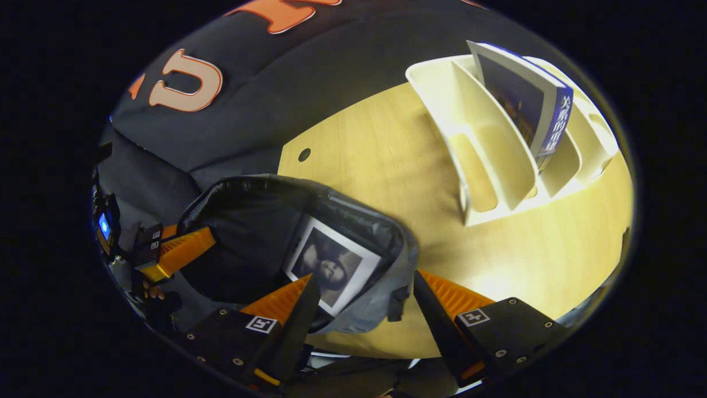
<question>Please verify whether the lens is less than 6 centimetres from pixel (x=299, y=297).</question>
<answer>Nope.</answer>
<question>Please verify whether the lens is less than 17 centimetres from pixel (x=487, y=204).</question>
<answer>Nope.</answer>
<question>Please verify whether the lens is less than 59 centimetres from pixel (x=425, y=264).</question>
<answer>Yep.</answer>
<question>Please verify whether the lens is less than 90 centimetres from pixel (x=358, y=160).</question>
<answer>Yep.</answer>
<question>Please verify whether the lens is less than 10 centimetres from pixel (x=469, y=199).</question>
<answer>Nope.</answer>
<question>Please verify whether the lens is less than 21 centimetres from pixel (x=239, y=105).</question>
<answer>Nope.</answer>
